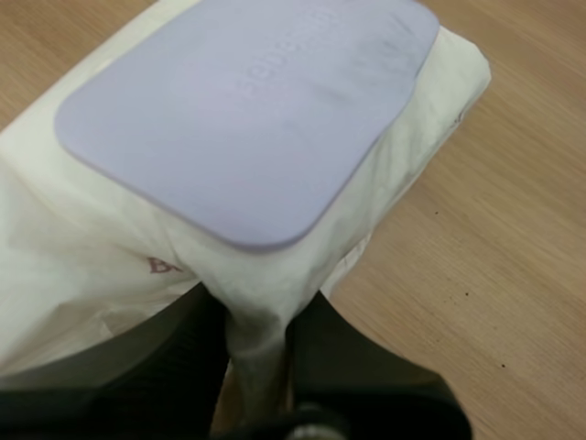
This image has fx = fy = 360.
Prompt: Check whether the distance from the camera to point column 452, row 293 is below 40 centimeters. Return a boolean.
Response: true

Prompt: Let me know the depth of the white wrapper located at column 81, row 247.
Response: 10 centimeters or so.

Prompt: Point column 341, row 367 and the lid located at column 247, row 101: which is further from the camera?
Response: That would be the lid located at column 247, row 101.

Prompt: Work out how far point column 98, row 285 is from the camera's viewpoint.
Response: 10 centimeters.

